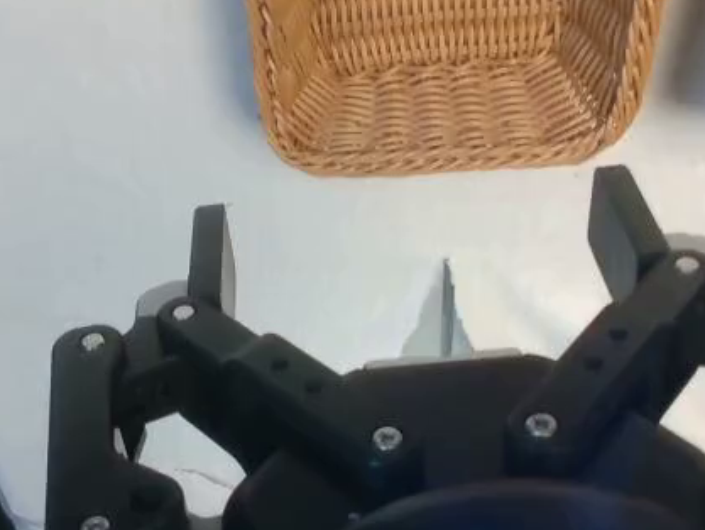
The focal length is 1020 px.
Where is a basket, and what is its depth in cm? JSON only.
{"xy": [450, 46], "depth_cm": 57.0}
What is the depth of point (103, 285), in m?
0.72
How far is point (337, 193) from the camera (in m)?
0.66
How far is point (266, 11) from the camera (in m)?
0.50
